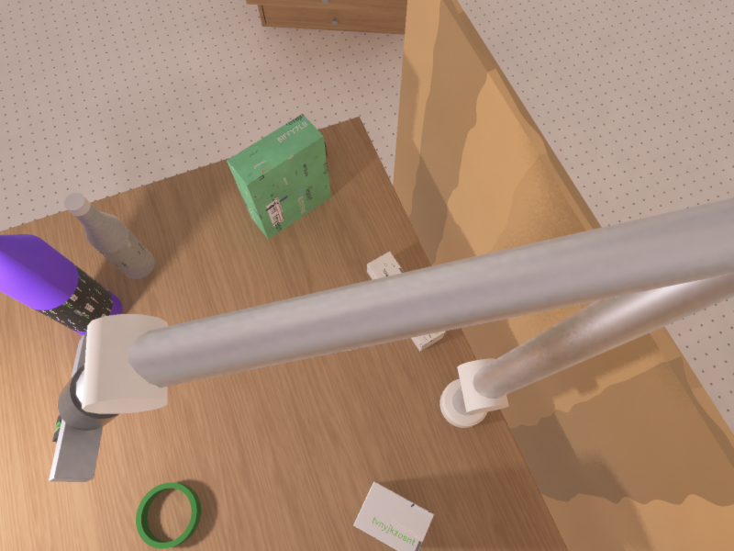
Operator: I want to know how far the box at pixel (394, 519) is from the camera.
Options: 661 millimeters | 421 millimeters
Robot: 661 millimeters
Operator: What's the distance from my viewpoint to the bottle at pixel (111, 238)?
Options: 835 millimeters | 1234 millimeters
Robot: 835 millimeters
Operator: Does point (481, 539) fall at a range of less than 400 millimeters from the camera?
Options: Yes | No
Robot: No
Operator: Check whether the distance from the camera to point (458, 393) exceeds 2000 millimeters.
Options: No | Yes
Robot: No
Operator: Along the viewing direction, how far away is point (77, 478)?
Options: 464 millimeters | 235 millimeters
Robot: 464 millimeters
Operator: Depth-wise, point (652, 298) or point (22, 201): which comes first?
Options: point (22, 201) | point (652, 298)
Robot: point (652, 298)
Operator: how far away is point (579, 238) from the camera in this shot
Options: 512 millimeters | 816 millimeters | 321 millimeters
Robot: 321 millimeters
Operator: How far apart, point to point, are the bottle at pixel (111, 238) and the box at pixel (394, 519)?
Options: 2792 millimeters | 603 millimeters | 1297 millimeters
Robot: 603 millimeters
